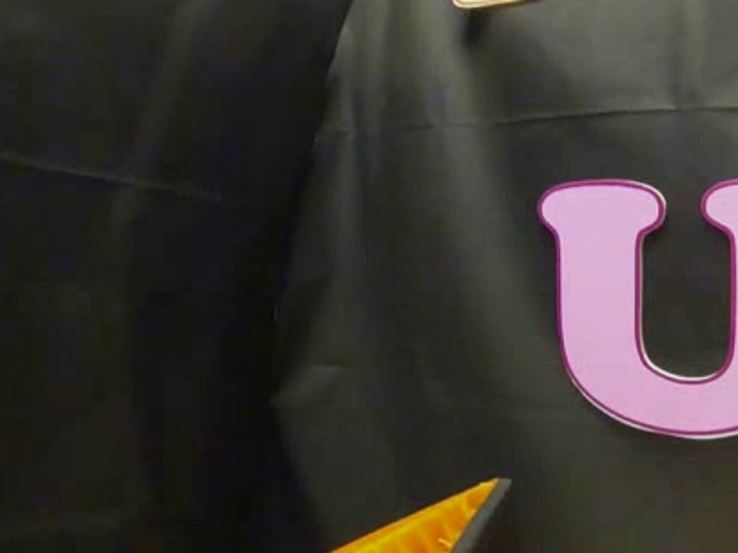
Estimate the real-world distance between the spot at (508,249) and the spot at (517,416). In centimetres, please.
21.4 cm.

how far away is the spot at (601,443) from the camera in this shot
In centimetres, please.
56.0 cm.

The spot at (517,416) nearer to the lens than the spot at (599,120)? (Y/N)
N.

